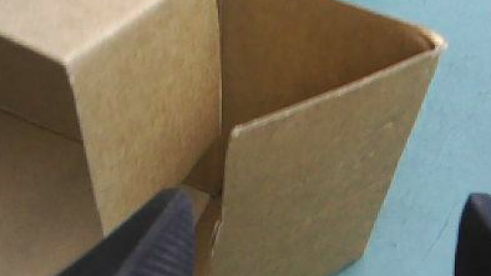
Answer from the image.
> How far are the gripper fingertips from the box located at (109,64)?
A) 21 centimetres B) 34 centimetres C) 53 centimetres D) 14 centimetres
D) 14 centimetres
